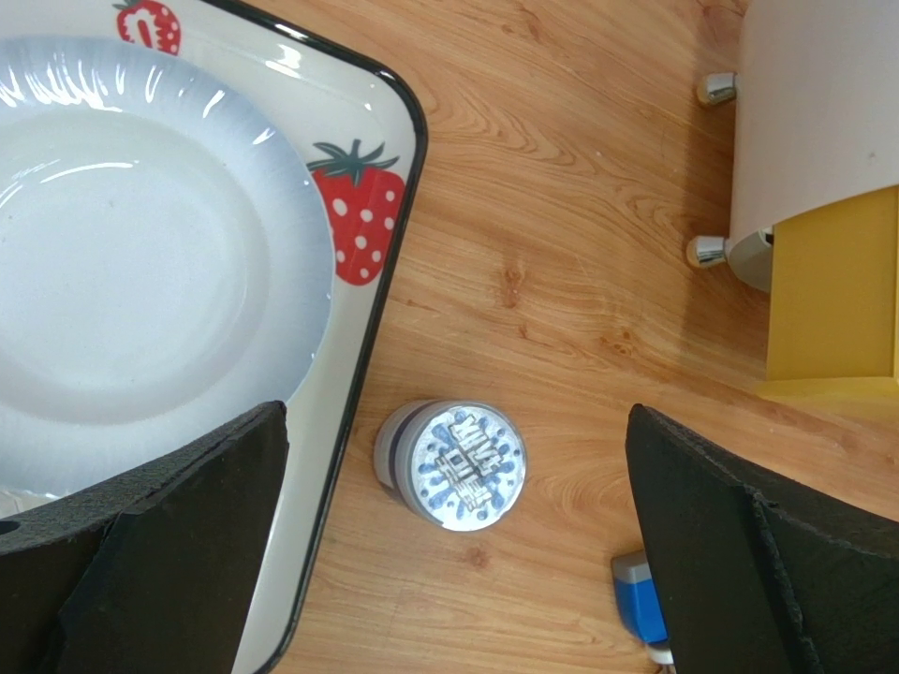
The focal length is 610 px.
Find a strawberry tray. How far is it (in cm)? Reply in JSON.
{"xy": [344, 109], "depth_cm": 35.6}
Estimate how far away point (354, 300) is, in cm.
34.7
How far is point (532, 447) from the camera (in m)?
0.385
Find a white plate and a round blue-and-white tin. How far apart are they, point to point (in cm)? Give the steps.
White plate: pixel (95, 249), depth ~ 29.7 cm
Round blue-and-white tin: pixel (448, 441), depth ~ 29.4 cm
Difference in the image plane ~ 19.7 cm
Depth difference = 29.7 - 29.4 = 0.3 cm
Distance = sqrt(difference in the image plane**2 + depth difference**2) = sqrt(19.7**2 + 0.3**2) = 19.7 cm
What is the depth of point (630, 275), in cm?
42.3
